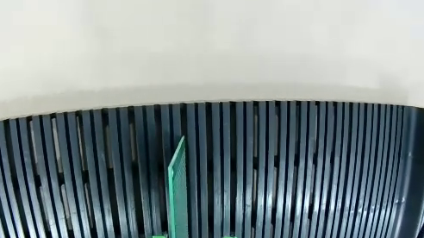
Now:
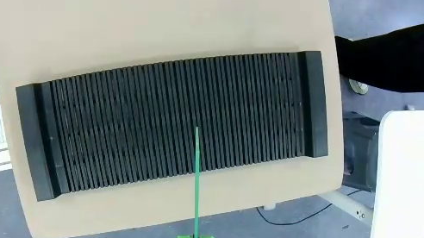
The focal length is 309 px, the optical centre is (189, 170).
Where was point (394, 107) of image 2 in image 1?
hidden
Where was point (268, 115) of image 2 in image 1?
[352, 224]
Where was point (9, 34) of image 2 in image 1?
out of view
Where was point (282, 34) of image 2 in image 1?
[389, 64]
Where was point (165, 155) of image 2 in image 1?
out of view
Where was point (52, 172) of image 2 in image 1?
out of view
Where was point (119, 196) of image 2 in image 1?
out of view
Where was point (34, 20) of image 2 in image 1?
out of view
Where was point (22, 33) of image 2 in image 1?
out of view
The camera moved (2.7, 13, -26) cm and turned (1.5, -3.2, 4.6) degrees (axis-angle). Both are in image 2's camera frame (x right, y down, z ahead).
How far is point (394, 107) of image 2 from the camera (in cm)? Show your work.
Match in image 1: hidden, so can't triangulate
Depth ~ 153.5 cm
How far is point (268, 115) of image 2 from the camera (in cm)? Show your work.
Match in image 1: (352, 224)
Lens distortion: too large to triangulate
Depth ~ 48.7 cm
